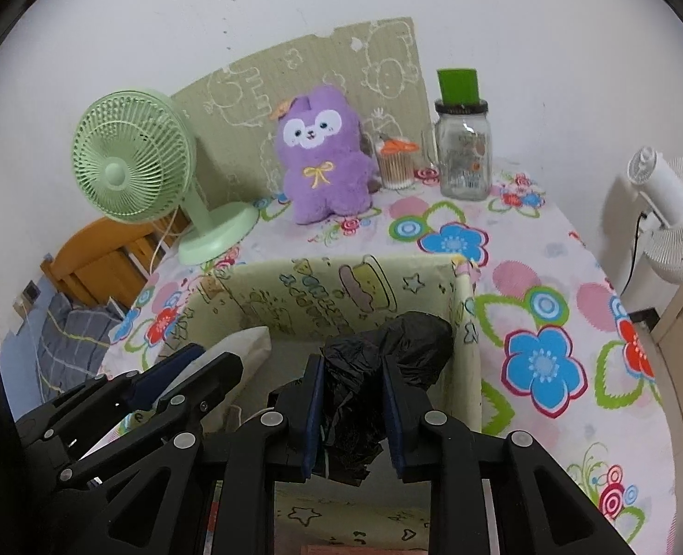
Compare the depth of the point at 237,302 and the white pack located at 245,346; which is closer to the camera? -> white pack located at 245,346
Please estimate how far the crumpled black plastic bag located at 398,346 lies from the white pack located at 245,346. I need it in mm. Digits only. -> 87
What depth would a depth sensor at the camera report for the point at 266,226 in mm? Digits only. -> 465
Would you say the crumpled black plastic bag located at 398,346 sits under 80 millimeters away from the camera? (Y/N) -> N
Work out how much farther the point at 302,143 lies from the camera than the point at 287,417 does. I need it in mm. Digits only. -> 301
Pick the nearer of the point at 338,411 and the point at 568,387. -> point at 338,411
